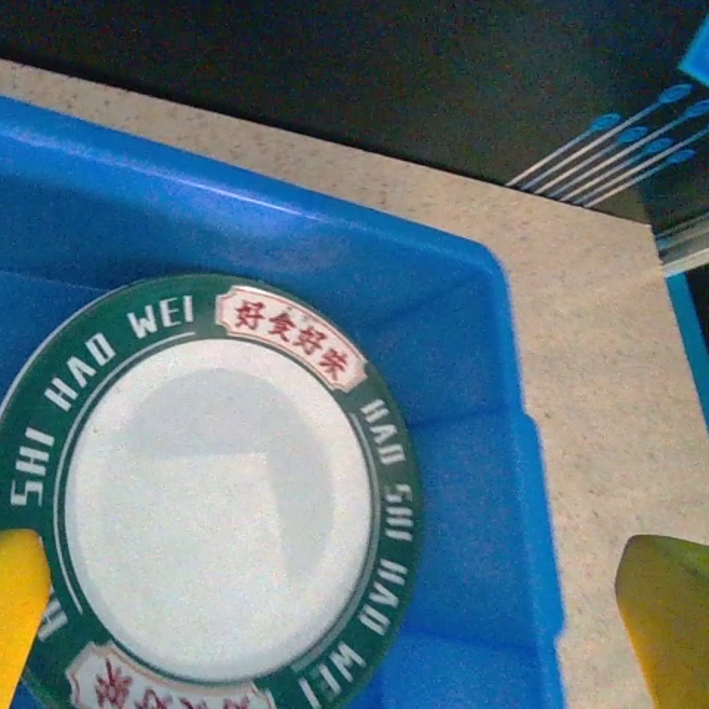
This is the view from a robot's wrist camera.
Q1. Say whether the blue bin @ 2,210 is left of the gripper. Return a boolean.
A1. true

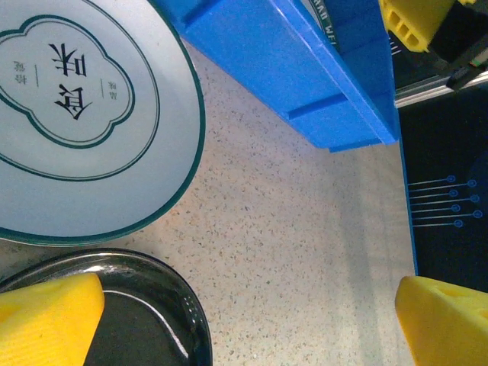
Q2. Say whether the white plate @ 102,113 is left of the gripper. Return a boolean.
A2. true

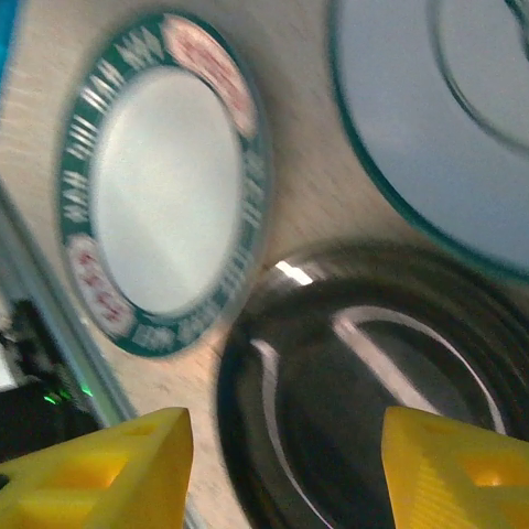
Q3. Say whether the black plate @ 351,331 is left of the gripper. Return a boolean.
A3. false

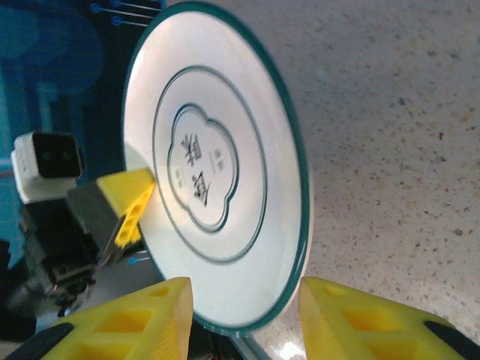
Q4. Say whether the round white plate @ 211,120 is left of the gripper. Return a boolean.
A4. true

